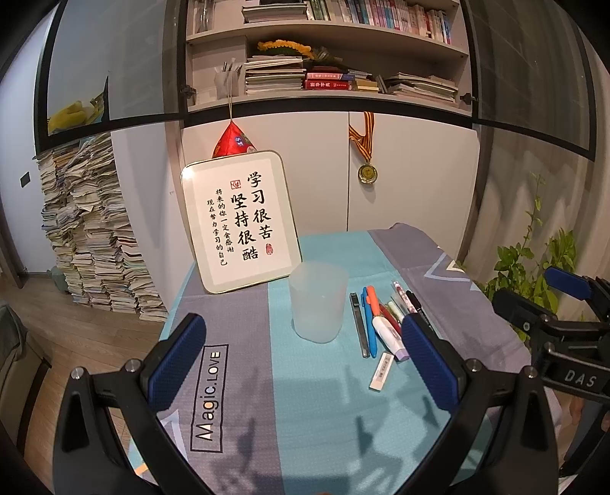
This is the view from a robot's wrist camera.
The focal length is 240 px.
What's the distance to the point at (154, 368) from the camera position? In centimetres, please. Approximately 6.2 cm.
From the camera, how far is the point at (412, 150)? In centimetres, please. Approximately 66.5 cm.
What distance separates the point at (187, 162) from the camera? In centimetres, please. Approximately 63.6 cm.
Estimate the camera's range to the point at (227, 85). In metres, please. Approximately 0.559 m.
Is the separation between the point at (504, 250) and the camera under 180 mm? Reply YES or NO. NO.
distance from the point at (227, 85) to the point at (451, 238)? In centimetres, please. Approximately 101.6 cm.
